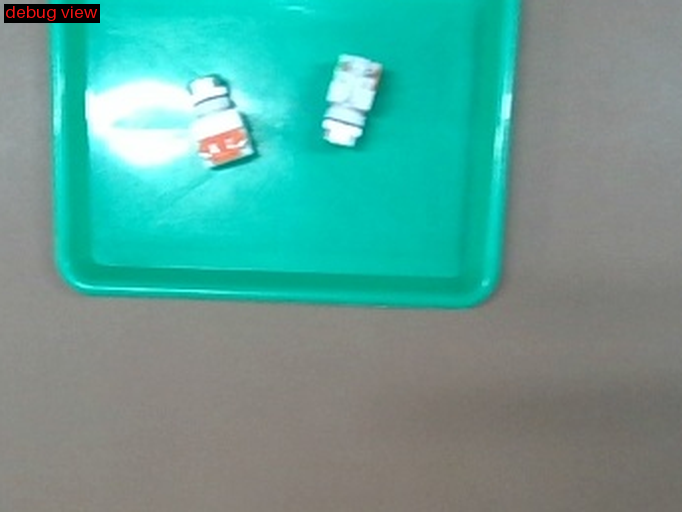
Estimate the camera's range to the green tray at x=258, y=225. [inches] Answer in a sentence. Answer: Along the camera's viewing axis, the green tray at x=258, y=225 is 23.8 inches out.
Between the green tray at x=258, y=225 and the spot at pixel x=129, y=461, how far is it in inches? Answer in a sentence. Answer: The distance of the spot at pixel x=129, y=461 from the green tray at x=258, y=225 is about 8.8 inches.
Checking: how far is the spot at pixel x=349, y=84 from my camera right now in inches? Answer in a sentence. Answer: Measured from the camera, the spot at pixel x=349, y=84 is 22.1 inches away.
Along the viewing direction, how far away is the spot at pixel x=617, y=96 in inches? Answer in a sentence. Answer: The spot at pixel x=617, y=96 has a depth from the camera of 23.6 inches.
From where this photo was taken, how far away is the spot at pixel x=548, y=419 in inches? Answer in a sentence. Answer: The spot at pixel x=548, y=419 has a depth from the camera of 24.5 inches.
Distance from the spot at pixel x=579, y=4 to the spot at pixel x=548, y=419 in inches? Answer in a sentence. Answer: The spot at pixel x=579, y=4 lies at a distance from the spot at pixel x=548, y=419 of about 12.5 inches.
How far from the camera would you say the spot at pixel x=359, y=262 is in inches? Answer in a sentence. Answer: From the look of it, the spot at pixel x=359, y=262 is 24.0 inches from the camera.
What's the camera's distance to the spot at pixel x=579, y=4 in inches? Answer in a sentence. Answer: Looking through the camera, the spot at pixel x=579, y=4 is about 23.3 inches away.
